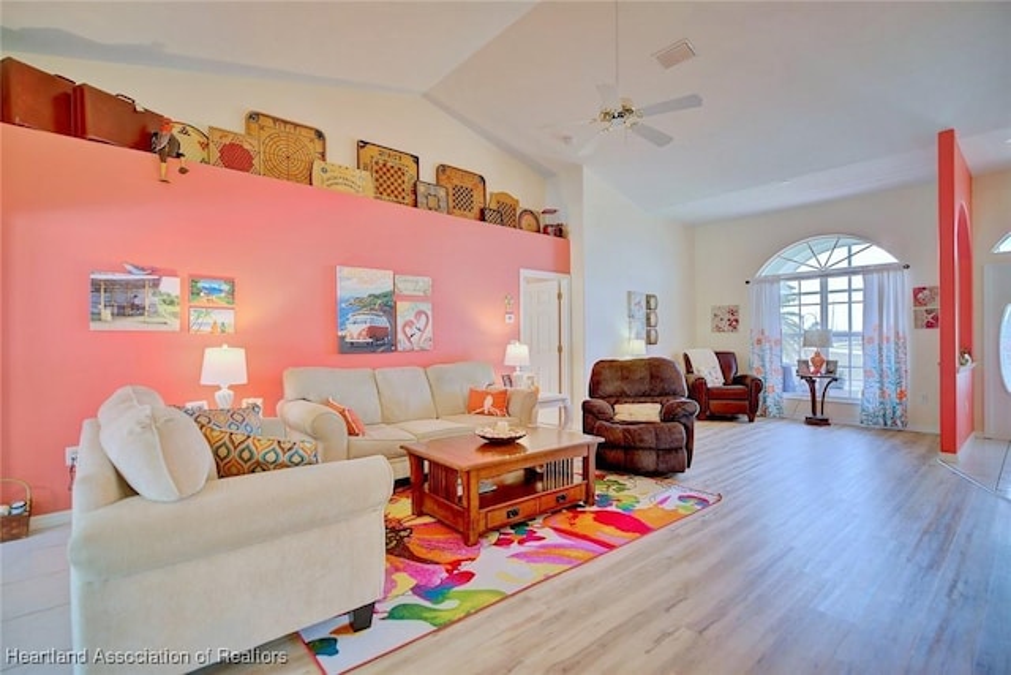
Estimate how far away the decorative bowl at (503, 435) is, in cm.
322.5
